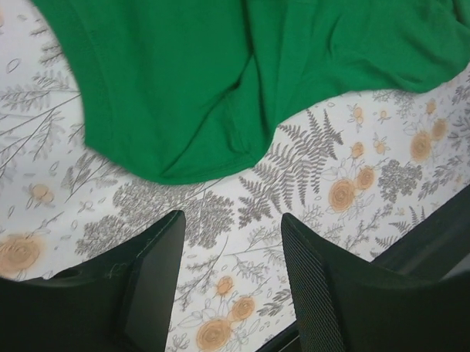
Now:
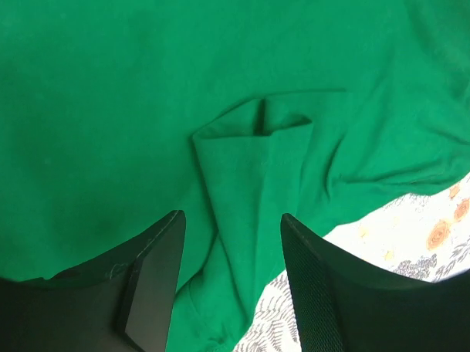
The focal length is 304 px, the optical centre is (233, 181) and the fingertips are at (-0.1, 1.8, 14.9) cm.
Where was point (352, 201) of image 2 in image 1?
[348, 69]
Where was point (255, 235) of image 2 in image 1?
[279, 56]
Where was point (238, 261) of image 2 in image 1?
[266, 72]
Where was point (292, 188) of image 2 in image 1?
[305, 37]
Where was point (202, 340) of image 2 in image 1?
[233, 145]
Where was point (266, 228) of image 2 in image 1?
[287, 53]
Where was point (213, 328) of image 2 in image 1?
[241, 135]
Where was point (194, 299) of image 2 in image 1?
[231, 100]
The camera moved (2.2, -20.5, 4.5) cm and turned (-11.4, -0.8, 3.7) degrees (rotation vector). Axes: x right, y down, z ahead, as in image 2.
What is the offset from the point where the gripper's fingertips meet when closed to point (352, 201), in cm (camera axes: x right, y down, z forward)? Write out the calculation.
Match in image 1: (348, 69)
Lens distortion: small
Corrected for the turn = (348, 69) rotated by (11.4, 0.8, -3.7) degrees = (355, -16)
Disparity in y = -16 − 201 = -217 px
Pixels from centre = -16 − 181 = -197 px
Depth = (focal length × move down − pixels from centre × move ahead) ÷ disparity = (304 × (-20.5) − (-197) × 4.5) ÷ (-217) = (-6232 − (-886.5)) ÷ (-217) = -5345.5 ÷ (-217) = 24.6 cm
Right of the camera = (x − centre x) × depth ÷ focal length = (352 − 233) × 24.6 ÷ 304 = 9.6 cm
Down from the camera = (y − centre y) × depth ÷ focal length = (201 − 181) × 24.6 ÷ 304 = 1.6 cm
From the fingertips = (right, down, depth) − fingertips = (9.6, 1.6, 24.6) − (-0.1, 1.8, 14.9) = (9.7, -0.2, 9.7) cm
If I closed now, would that point be between the fingertips? no
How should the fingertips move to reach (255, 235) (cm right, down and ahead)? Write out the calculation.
Match in image 1: (279, 56)
Lens distortion: small
Corrected for the turn = (279, 56) rotated by (11.4, 0.8, -3.7) degrees = (278, -26)
Disparity in y = -26 − 235 = -261 px
Pixels from centre = -26 − 181 = -207 px
Depth = (focal length × move down − pixels from centre × move ahead) ÷ disparity = (304 × (-20.5) − (-207) × 4.5) ÷ (-261) = (-6232 − (-931.5)) ÷ (-261) = -5300.5 ÷ (-261) = 20.3 cm
Right of the camera = (x − centre x) × depth ÷ focal length = (255 − 233) × 20.3 ÷ 304 = 1.5 cm
Down from the camera = (y − centre y) × depth ÷ focal length = (235 − 181) × 20.3 ÷ 304 = 3.6 cm
From the fingertips = (right, down, depth) − fingertips = (1.5, 3.6, 20.3) − (-0.1, 1.8, 14.9) = (1.6, 1.8, 5.4) cm
If I closed now, would that point be between the fingertips? no
